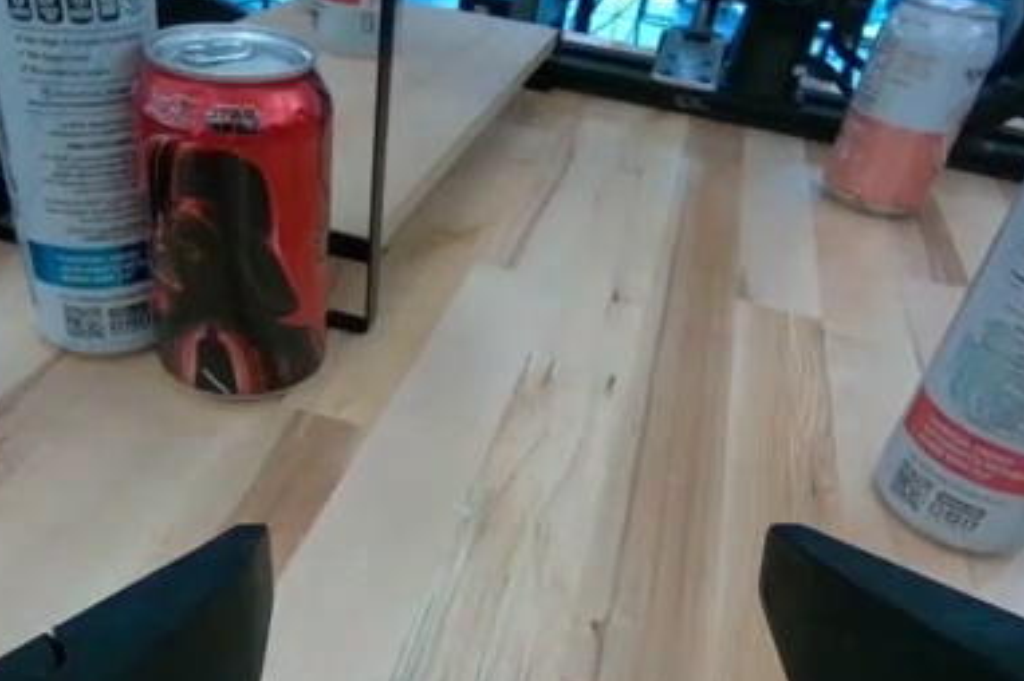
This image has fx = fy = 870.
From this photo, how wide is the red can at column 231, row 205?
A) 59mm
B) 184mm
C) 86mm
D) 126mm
A
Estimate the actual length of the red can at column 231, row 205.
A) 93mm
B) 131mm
B
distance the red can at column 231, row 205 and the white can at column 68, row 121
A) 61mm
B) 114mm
A
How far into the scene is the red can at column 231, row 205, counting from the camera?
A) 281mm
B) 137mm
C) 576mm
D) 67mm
A
